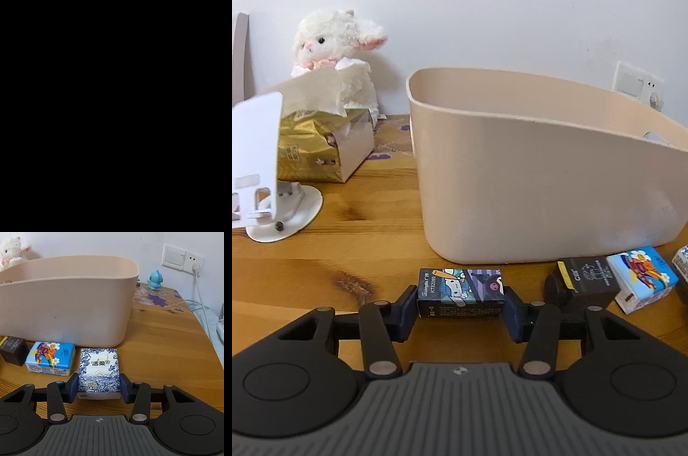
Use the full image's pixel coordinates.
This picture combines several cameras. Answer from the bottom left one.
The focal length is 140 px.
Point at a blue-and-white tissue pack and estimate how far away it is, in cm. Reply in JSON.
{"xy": [100, 372], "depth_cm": 13.7}
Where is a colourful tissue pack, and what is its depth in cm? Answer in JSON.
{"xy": [51, 358], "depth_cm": 17.9}
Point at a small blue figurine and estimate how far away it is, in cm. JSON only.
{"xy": [155, 280], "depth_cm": 41.1}
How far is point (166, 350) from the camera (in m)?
0.22
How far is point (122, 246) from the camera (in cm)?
40.4
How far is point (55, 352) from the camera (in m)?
0.19
